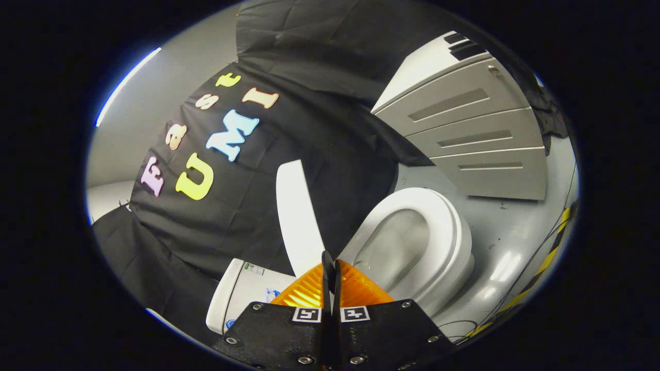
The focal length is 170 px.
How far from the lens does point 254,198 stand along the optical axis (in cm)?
94.2

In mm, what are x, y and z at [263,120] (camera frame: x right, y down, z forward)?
(-499, -562, 987)

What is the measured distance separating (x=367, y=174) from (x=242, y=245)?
0.991 metres

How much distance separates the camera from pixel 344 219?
107.5cm

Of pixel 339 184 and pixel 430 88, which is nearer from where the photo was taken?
pixel 430 88

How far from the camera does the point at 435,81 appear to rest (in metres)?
0.205

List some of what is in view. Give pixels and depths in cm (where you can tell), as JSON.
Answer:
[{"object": "grey floor", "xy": [508, 242]}, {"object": "open bowl", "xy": [394, 252]}, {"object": "white tank", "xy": [242, 293], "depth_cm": 29.0}, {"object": "yellow-black striped tape", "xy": [546, 263]}, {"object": "white seat ring", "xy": [440, 235]}, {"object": "white toilet lid", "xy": [297, 216]}]

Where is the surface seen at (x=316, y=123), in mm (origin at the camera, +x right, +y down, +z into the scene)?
(-133, -547, 1078)

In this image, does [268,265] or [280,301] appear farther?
[268,265]

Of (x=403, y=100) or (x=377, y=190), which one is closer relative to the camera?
(x=403, y=100)

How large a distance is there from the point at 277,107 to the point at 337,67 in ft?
1.764

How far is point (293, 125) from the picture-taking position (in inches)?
40.62

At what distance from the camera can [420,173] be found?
99.8cm

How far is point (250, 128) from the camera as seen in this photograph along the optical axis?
0.956m

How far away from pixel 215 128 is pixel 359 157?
1075 mm

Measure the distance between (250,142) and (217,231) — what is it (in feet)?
2.259

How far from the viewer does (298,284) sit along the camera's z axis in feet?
0.332

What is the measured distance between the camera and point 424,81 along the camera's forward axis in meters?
0.220
